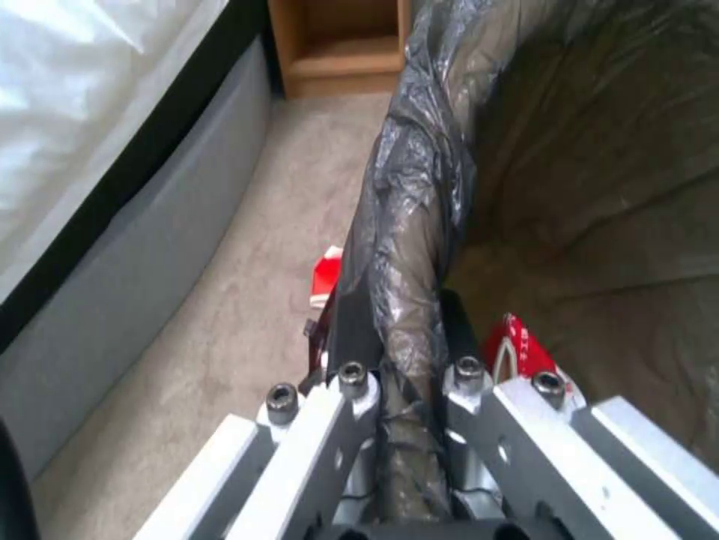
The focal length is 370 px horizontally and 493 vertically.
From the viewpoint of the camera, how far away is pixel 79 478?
0.596 meters

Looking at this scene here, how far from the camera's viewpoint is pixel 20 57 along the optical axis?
409 millimetres

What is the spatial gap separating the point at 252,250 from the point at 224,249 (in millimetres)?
73

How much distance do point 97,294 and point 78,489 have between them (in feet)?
0.805

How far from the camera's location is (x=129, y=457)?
2.005 feet

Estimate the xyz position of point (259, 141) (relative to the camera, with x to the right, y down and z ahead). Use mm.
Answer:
(-266, -271, 995)

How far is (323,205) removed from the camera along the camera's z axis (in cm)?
89.6

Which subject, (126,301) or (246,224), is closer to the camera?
(126,301)

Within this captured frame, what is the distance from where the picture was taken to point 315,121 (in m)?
1.126

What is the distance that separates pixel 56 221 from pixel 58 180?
0.138 ft

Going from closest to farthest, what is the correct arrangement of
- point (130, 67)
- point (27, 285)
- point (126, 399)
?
point (27, 285) < point (130, 67) < point (126, 399)

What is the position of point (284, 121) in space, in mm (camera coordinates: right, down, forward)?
(-231, -363, 1157)

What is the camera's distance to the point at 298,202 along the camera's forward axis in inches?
35.97

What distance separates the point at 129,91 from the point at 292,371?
17.00 inches

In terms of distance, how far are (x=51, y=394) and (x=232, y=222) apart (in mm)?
456

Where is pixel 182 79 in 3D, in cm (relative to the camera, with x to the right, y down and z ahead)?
(-33.4, -27.9, 69.4)

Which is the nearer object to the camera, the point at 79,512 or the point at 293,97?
the point at 79,512

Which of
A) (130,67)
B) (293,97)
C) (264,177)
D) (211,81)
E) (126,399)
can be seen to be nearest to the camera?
(130,67)

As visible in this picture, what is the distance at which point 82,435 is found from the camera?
63.5 centimetres

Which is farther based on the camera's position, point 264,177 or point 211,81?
point 264,177

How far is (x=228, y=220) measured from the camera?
34.50 inches

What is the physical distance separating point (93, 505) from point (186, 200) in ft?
1.348

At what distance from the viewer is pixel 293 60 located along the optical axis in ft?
4.071
